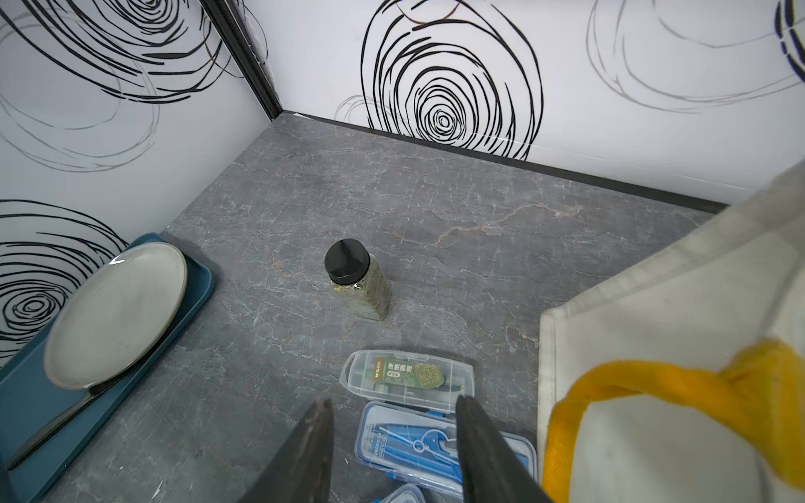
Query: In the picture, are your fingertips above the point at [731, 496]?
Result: yes
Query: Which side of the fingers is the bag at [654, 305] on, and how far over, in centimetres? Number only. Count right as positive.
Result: +14.7
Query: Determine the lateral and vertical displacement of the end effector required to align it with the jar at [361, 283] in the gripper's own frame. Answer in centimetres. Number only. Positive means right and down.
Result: (-3.4, +6.0)
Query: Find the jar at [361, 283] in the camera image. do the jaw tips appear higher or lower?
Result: lower
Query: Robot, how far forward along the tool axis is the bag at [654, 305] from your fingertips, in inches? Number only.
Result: 2.7
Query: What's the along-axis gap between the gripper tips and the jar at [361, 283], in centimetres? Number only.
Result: 16.8
